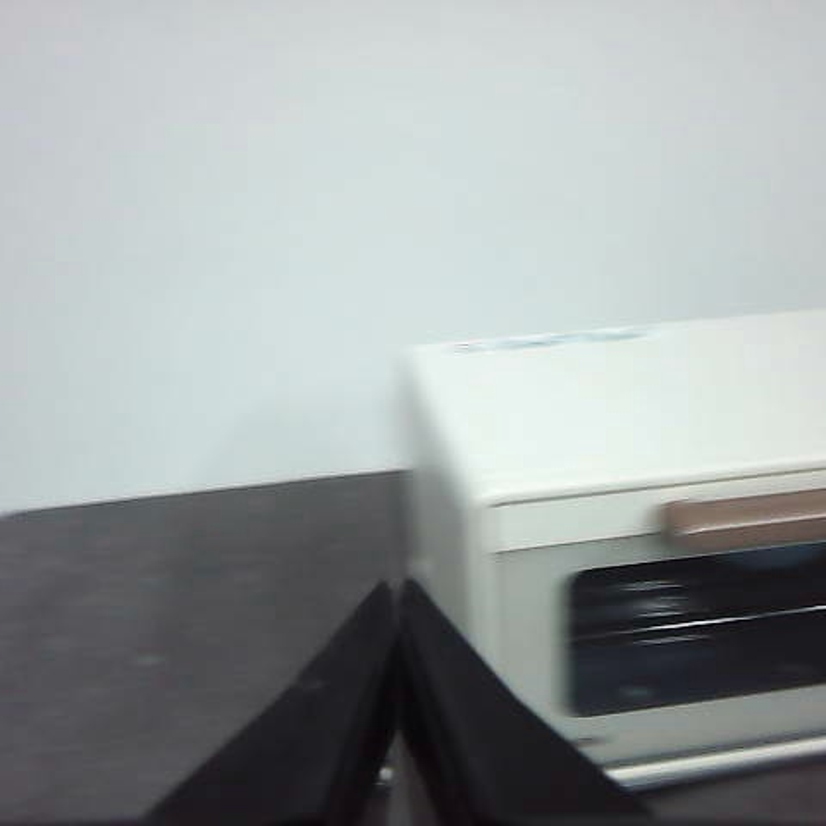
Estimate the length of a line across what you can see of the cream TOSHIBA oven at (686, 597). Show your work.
True size ≈ 27.1 cm
Endpoints: (663, 323), (701, 773)
Size in the image = √((701 - 663)² + (773 - 323)²) = 452 px
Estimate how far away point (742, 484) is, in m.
0.344
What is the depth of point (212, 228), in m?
0.680
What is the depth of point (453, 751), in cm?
7.4
